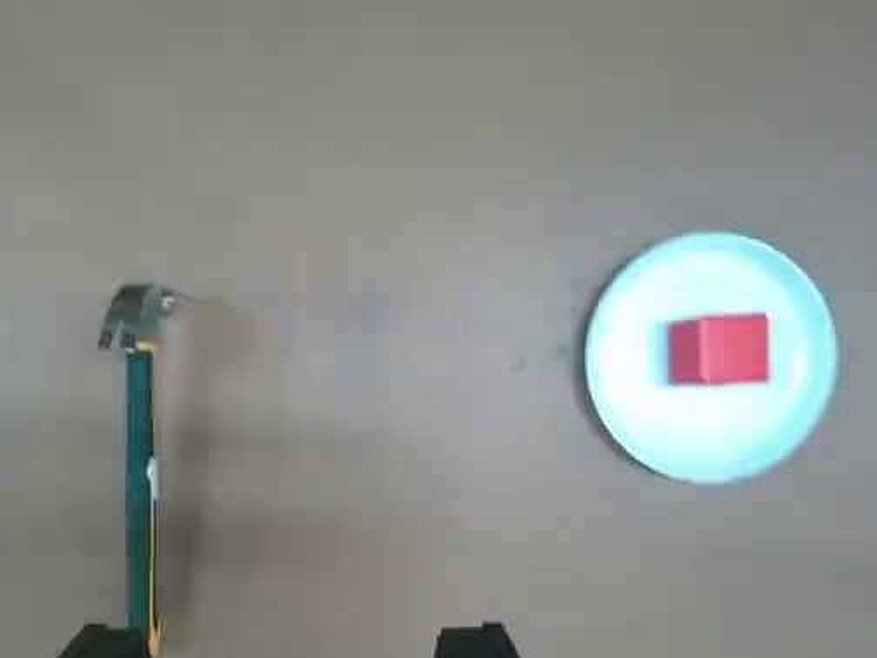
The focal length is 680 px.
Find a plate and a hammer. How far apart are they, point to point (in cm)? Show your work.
Plate: at (710, 434), depth ≈ 51.9 cm
Hammer: at (138, 462), depth ≈ 48.2 cm
Gap across the image ≈ 43.3 cm
Depth gap = 51.9 − 48.2 = 3.7 cm
Distance = √(gap across the image² + depth gap²) = √(43.3² + 3.7²) = 43.5 cm
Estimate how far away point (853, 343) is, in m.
0.52
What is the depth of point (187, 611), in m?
0.54
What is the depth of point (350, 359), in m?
0.53
